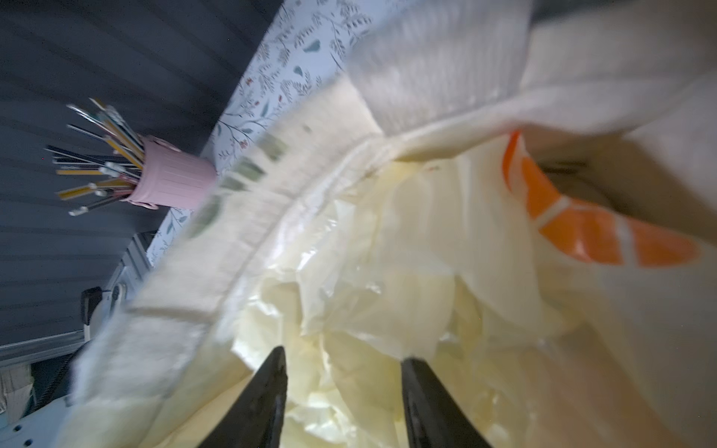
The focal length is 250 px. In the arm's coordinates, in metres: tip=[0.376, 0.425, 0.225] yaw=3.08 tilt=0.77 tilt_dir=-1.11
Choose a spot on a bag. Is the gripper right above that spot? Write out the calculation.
Bag: pixel (255, 282)
Going straight down, the gripper lands at: (423, 298)
Error right in the image ≈ -0.045 m
Error up in the image ≈ 0.026 m
Image right, in the arm's axes = (cos(yaw), sin(yaw)) = (cos(3.08), sin(3.08)) = (-0.998, 0.062)
Image up, in the arm's axes = (-sin(yaw), cos(yaw)) = (-0.062, -0.998)
Move = error right × image right + error up × image up = -0.045 × (-0.998, 0.062) + 0.026 × (-0.062, -0.998) = (0.043, -0.029) m
Target = tip + move = (0.376, 0.425) + (0.043, -0.029) = (0.419, 0.396) m
Length of the move = √(0.043² + (-0.029)²) = 0.052 m
Lined up (within 0.02 m)? 0.052 ≥ 0.02, so no
